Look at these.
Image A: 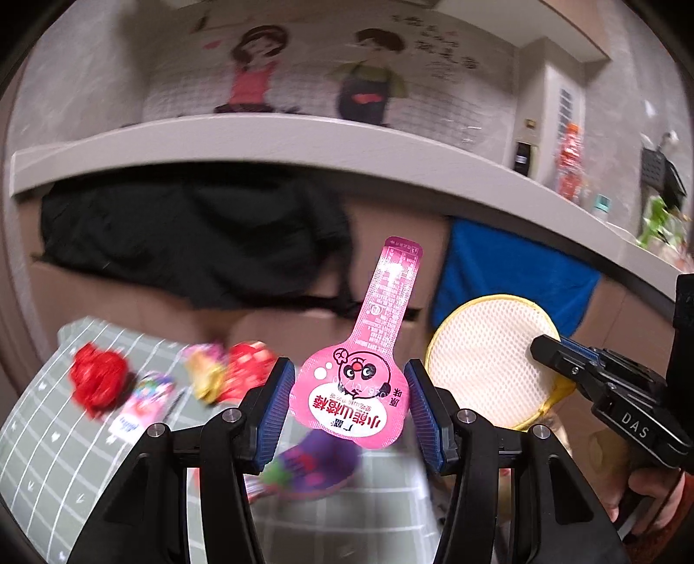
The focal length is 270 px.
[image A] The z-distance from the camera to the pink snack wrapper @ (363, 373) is 10.9 cm.
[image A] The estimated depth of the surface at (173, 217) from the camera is 26.3 cm.
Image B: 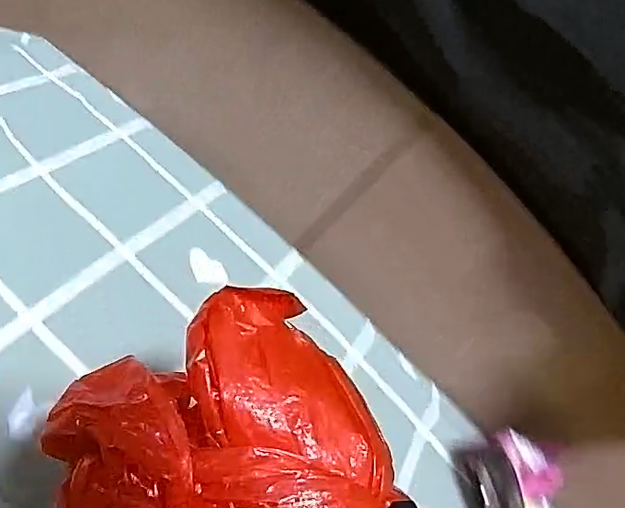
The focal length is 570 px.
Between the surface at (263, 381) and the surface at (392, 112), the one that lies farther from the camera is the surface at (392, 112).
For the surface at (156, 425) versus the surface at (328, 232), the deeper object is the surface at (328, 232).
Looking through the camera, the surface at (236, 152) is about 25.1 cm away.
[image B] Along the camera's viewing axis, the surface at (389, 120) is 22.8 cm out.
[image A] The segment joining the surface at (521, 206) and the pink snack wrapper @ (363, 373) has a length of 30.0 cm.
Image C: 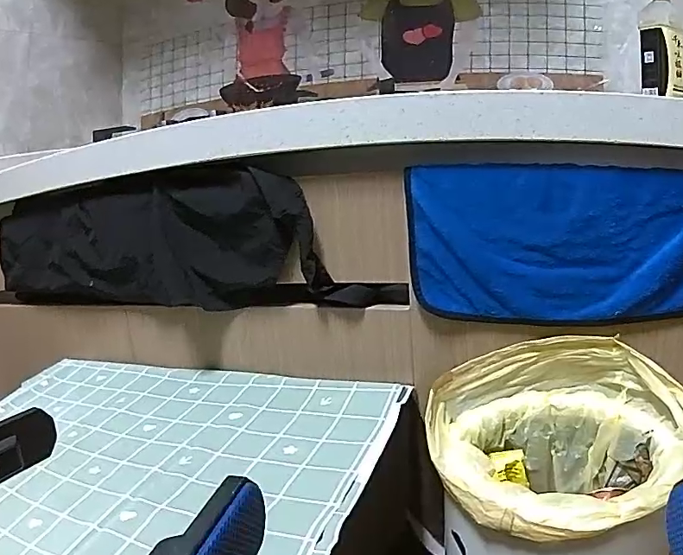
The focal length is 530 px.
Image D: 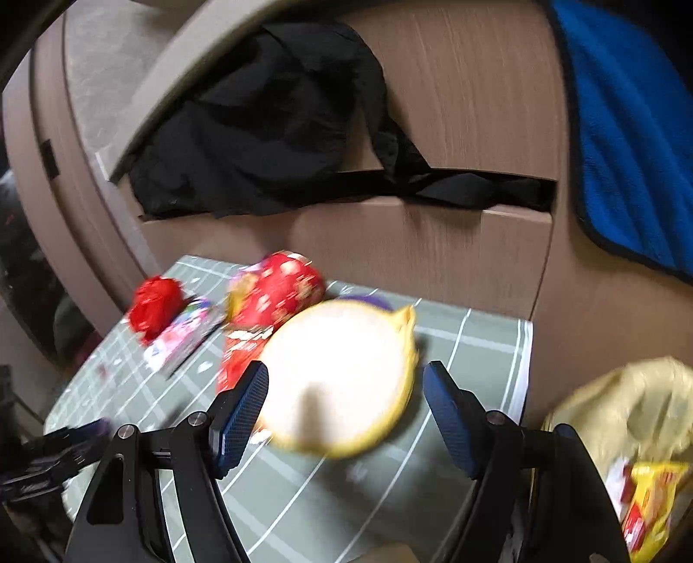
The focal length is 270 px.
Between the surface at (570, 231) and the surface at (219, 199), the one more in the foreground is the surface at (570, 231).
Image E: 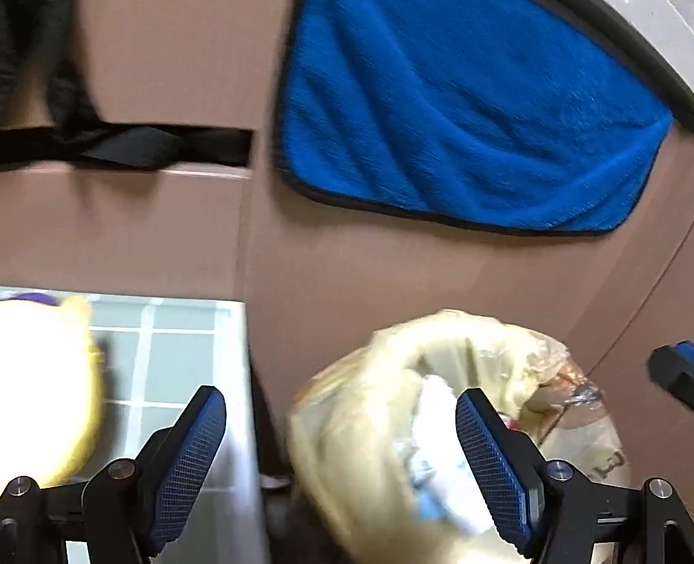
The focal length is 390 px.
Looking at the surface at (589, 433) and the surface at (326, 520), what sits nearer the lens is the surface at (326, 520).
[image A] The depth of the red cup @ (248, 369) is 28.7 cm.
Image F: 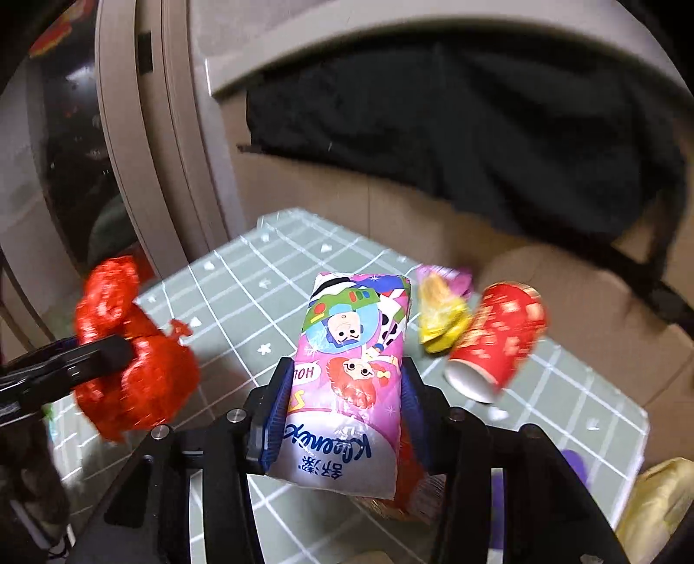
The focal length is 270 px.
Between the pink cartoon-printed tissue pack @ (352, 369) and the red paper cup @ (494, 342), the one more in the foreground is the pink cartoon-printed tissue pack.
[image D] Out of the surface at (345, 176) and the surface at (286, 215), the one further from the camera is the surface at (286, 215).
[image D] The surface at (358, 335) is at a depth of 16.3 cm.
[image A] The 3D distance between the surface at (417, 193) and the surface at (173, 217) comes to 29.3 cm.
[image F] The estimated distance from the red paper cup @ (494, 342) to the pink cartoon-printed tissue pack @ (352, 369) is 12.0 cm.
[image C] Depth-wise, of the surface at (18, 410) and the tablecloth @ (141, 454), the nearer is the tablecloth @ (141, 454).
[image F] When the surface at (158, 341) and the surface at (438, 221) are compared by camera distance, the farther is the surface at (438, 221).
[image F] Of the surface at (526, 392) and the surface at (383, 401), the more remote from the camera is the surface at (526, 392).
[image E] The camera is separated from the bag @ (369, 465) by 18.5 cm.
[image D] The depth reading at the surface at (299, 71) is 13.6 cm.
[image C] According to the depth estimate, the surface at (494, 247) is 54.9 cm from the camera.
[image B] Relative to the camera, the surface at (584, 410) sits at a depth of 24.5 cm.
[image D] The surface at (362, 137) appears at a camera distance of 17.0 cm.
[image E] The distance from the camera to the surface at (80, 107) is 15.4 cm.
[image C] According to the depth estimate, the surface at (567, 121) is 48.3 cm from the camera.
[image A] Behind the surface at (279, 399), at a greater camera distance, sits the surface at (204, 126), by 12.5 cm.
